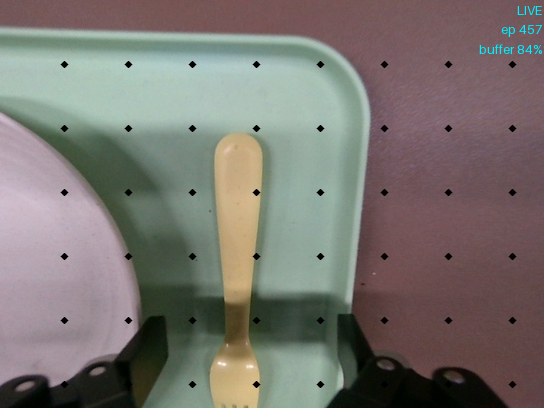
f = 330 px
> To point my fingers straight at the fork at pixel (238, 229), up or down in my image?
up
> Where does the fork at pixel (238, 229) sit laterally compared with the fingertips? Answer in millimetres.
5 millimetres left
